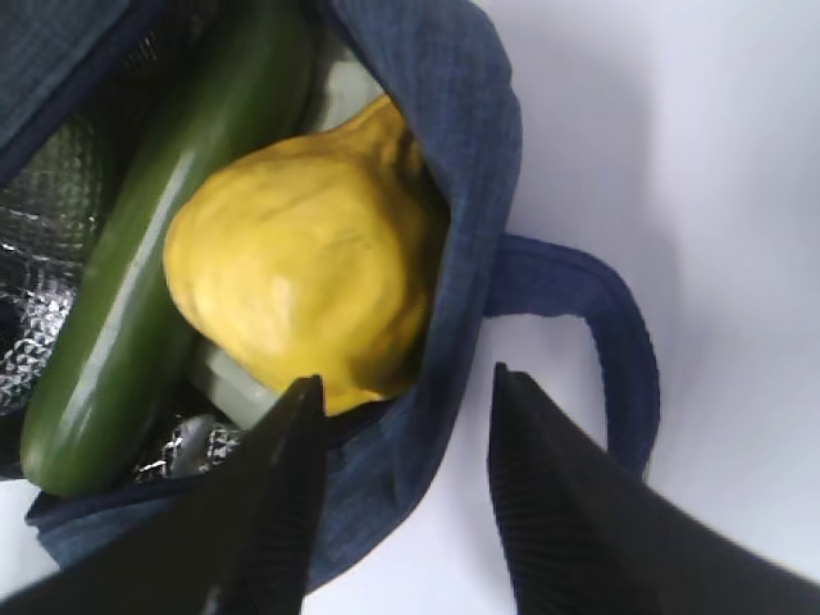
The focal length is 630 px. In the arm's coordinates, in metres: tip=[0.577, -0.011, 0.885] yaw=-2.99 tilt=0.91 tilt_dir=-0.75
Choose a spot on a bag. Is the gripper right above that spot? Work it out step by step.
Bag: at (468, 192)
Spot straight below the gripper: (434, 417)
Error right in the image: about 0.017 m
Error up in the image: about 0.042 m
Image right, in the arm's axes = (cos(yaw), sin(yaw)) = (cos(-2.99), sin(-2.99)) = (-0.989, -0.151)
Image up, in the arm's axes = (-sin(yaw), cos(yaw)) = (0.151, -0.989)
Move = error right * image right + error up * image up = 0.017 * (-0.989, -0.151) + 0.042 * (0.151, -0.989) = (-0.010, -0.044) m
New position = tip + move = (0.577, -0.011) + (-0.010, -0.044) = (0.567, -0.055) m
Distance to move = sqrt((-0.010)^2 + (-0.044)^2) = 0.045 m
Lined up (within 0.02 m)? 0.045 >= 0.02, so no
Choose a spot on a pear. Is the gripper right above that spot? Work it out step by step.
Pear: at (301, 274)
Spot straight below the gripper: (434, 417)
Error right in the image: about -0.017 m
Error up in the image: about 0.029 m
Image right, in the arm's axes = (cos(yaw), sin(yaw)) = (cos(-2.99), sin(-2.99)) = (-0.989, -0.151)
Image up, in the arm's axes = (-sin(yaw), cos(yaw)) = (0.151, -0.989)
Move = error right * image right + error up * image up = -0.017 * (-0.989, -0.151) + 0.029 * (0.151, -0.989) = (0.021, -0.026) m
New position = tip + move = (0.577, -0.011) + (0.021, -0.026) = (0.598, -0.037) m
Distance to move = sqrt(0.021^2 + (-0.026)^2) = 0.033 m
Lined up (within 0.02 m)? 0.033 >= 0.02, so no
